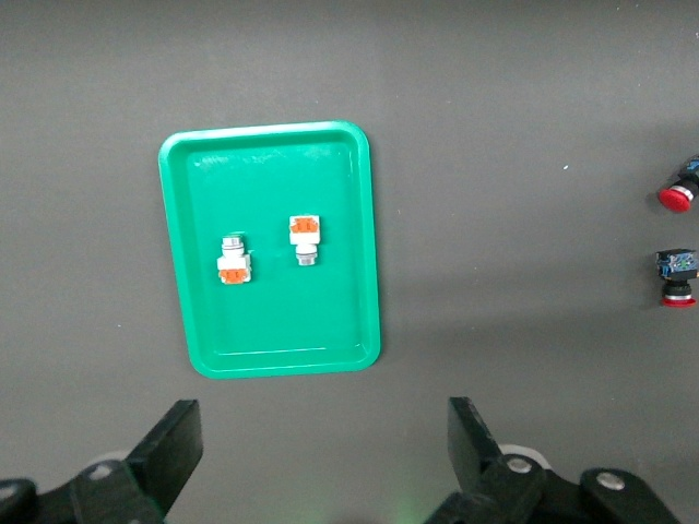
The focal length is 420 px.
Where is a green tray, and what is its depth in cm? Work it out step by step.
Position in the image: (299, 319)
Opposite edges: (262, 127), (279, 374)
Span in pixels = sqrt((279 - 262)^2 + (374 - 127)^2) = 248 px
Actual span: about 33.0 cm
Distance = focal length * actual span / span in pixels = 420 * 33.0 / 248 = 55.9 cm
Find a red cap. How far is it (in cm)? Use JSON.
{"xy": [673, 199], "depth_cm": 54.4}
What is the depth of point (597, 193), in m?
0.56
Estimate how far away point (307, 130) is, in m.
0.52
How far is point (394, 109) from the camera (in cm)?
54.0
